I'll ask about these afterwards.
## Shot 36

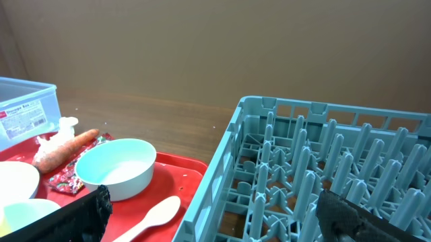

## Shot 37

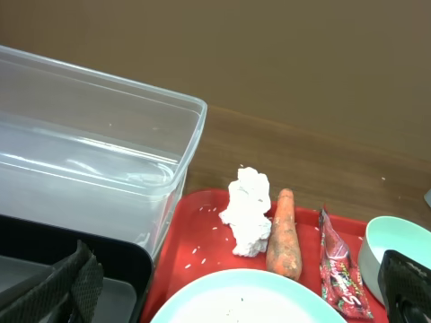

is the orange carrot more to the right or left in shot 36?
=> left
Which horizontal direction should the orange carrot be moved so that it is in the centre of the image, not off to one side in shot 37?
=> left
